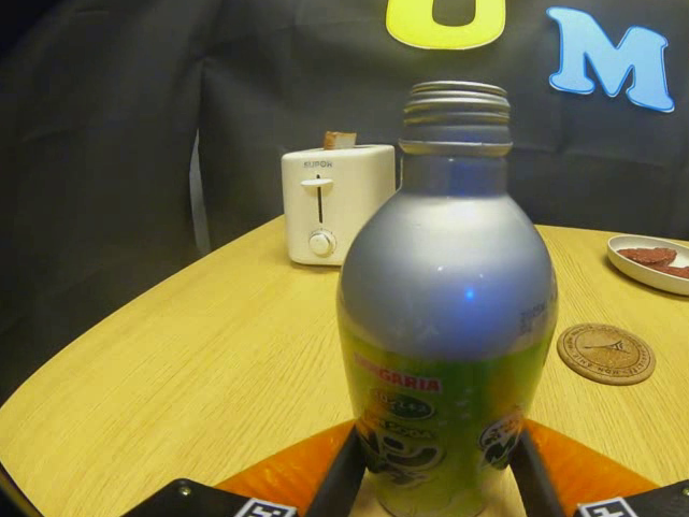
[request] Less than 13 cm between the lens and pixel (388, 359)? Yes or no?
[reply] Yes
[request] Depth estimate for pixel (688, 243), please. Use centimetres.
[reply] Around 47.1 cm
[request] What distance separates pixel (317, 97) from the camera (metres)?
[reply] Around 0.721 m
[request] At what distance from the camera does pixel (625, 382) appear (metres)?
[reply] Around 0.169 m
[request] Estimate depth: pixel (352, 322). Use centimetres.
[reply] Around 8.8 cm
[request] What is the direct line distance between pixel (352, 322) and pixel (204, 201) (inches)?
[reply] Around 36.2 in
